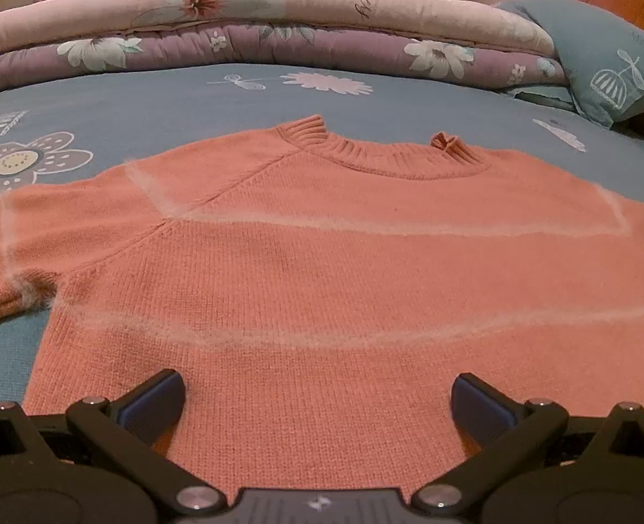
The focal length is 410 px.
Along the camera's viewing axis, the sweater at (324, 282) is 8 inches out.
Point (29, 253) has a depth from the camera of 7 inches.
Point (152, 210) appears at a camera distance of 9 inches.
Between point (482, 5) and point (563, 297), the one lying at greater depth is point (482, 5).
